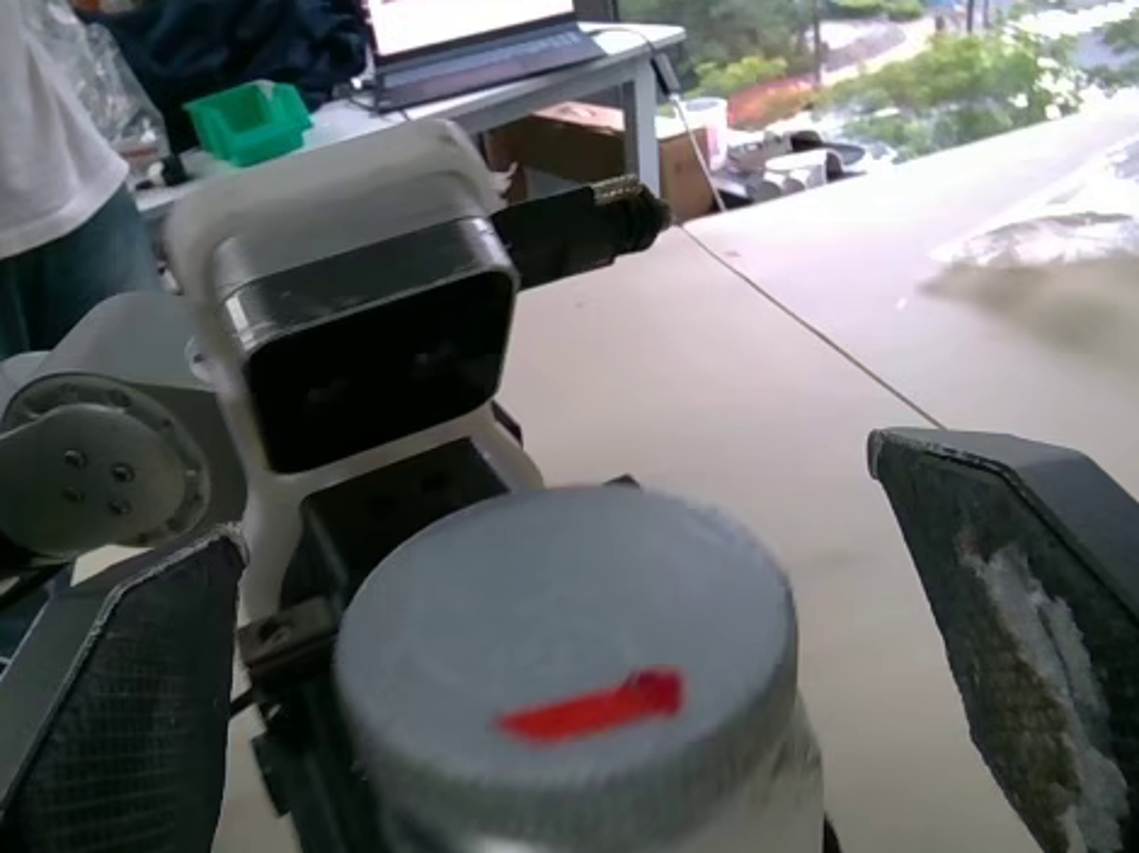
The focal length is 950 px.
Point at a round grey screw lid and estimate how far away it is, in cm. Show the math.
Location: (498, 640)
Edges: (335, 666), (793, 666)
Size in pixels = 793 - 335 = 458 px
Real size ~ 4.4 cm
Depth = focal length * real size / size in pixels = 950 * 4.4 / 458 = 9.1 cm
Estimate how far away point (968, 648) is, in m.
0.08
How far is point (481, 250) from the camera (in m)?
0.12
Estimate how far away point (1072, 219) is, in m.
0.50
